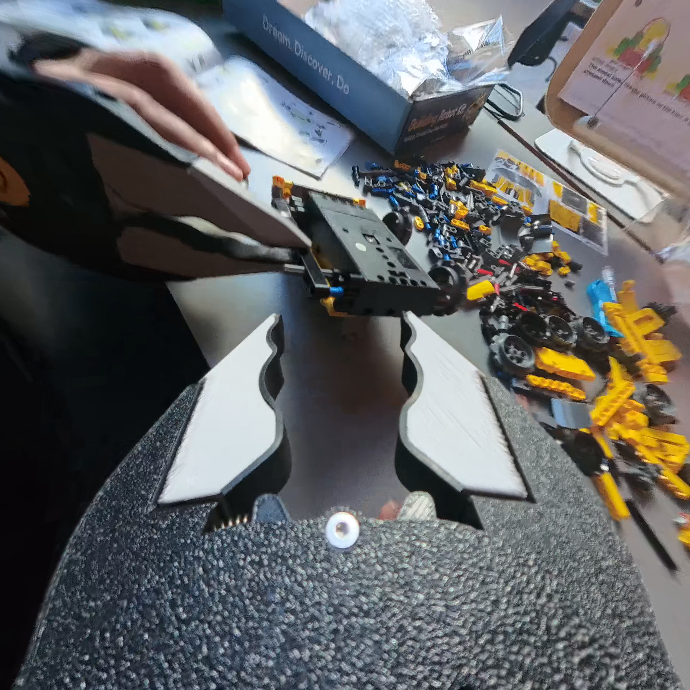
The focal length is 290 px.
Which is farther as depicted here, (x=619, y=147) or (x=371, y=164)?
(x=619, y=147)

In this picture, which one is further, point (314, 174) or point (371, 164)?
point (371, 164)

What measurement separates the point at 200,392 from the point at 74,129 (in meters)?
0.13

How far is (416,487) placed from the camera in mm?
73

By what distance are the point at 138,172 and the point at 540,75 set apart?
2.69 m

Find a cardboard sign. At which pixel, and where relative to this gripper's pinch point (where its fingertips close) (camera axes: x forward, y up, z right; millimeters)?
(616, 74), offset (211, 325, 341)

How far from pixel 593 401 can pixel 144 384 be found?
41.2cm

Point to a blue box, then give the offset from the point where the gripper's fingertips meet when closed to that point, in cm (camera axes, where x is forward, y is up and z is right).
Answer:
[336,78], offset (18.4, 29.6, -1.0)

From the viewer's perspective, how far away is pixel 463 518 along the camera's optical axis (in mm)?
63

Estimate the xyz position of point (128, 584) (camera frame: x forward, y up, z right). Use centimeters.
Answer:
(4.8, -4.0, -3.6)

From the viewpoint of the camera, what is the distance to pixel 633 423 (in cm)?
23.7

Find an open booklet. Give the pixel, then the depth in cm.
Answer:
[280,112], 33.5 cm

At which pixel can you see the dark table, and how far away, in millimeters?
[231, 306], 208 millimeters

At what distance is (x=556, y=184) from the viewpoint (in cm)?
44.1

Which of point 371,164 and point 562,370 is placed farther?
point 371,164

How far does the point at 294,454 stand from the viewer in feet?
0.57

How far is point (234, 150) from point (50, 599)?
19.1cm

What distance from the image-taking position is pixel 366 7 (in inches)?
15.03

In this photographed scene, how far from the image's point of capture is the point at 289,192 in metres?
0.21

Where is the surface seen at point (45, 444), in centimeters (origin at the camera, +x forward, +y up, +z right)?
(20.6, -7.1, -21.4)

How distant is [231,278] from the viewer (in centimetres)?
22.0

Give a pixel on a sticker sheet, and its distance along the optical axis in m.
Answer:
(552, 205), 0.408 m
